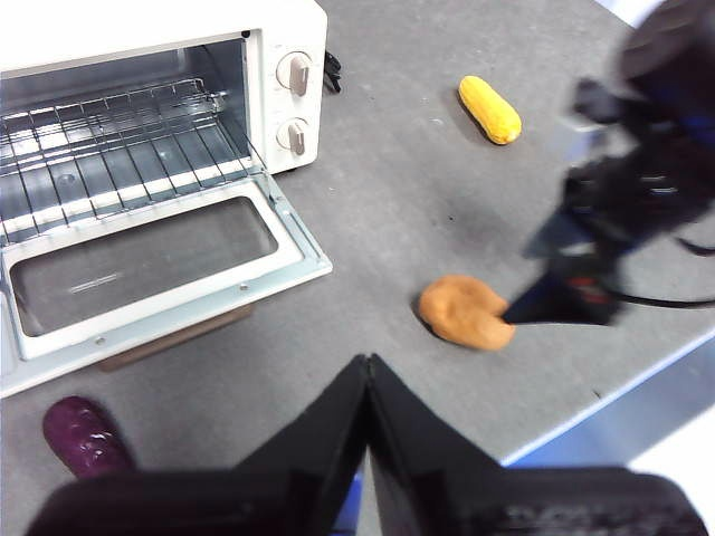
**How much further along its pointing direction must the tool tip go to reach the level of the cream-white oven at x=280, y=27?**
37.6cm.

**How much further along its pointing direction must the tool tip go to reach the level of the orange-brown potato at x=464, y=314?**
32.0cm.

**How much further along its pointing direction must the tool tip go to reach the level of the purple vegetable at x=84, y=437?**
20.4cm.

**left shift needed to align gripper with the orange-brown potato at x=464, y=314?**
No.

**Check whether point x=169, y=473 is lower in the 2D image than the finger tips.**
Yes.

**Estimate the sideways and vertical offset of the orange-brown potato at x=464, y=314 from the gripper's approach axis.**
Right: 9.0cm and down: 13.3cm.

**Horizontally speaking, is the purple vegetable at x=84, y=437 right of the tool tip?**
No.

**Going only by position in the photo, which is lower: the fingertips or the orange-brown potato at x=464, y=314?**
The fingertips.

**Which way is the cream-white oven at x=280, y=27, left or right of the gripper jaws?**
Left.

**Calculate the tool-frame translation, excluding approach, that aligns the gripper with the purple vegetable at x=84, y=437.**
Left: 20.9cm and down: 17.8cm.

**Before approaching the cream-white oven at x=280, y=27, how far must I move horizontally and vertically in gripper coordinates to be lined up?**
Left: 7.4cm and up: 11.2cm.

